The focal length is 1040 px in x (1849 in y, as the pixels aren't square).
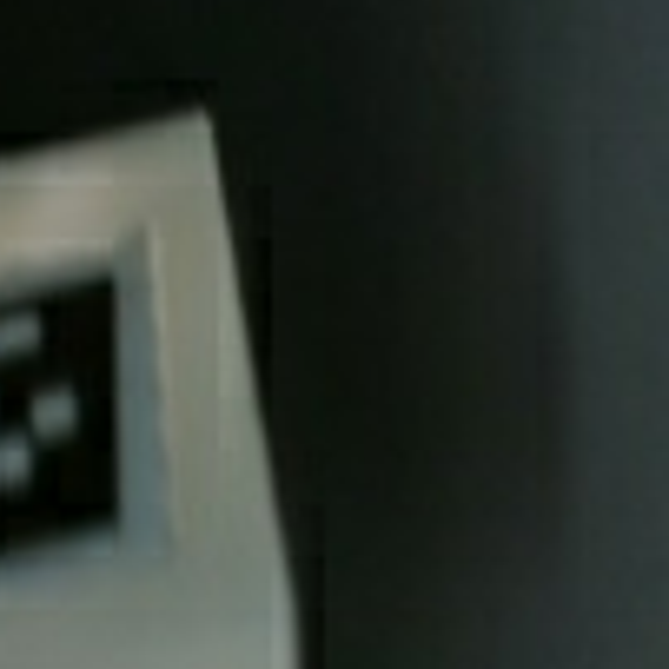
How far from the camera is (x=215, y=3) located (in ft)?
0.273

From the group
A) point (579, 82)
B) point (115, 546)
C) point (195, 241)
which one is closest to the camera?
point (115, 546)

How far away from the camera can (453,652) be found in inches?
4.02

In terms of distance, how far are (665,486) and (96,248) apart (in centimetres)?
5.8

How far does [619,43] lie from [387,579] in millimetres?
34

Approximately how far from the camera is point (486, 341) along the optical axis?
0.095 metres

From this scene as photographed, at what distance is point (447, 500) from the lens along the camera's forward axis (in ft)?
0.321

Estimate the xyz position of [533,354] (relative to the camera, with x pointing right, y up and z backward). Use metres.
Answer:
(0.018, -0.001, -0.096)

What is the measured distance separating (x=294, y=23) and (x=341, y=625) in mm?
33

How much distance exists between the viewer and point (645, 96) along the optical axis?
0.093 metres

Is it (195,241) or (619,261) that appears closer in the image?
(195,241)

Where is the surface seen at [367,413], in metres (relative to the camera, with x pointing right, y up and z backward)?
(0.003, -0.004, -0.094)

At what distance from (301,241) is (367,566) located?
0.019m

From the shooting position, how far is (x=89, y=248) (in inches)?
2.81

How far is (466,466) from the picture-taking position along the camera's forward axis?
9.8 cm

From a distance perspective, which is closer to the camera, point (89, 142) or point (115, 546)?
point (115, 546)

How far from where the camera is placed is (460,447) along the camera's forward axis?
0.097 meters

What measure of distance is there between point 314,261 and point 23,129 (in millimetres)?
25

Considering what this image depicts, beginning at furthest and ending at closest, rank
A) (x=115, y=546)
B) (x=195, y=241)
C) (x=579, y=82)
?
(x=579, y=82), (x=195, y=241), (x=115, y=546)

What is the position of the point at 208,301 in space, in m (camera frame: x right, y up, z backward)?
(-0.008, 0.001, -0.065)

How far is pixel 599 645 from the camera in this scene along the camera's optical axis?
105 millimetres

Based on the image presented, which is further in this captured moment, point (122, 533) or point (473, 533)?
point (473, 533)
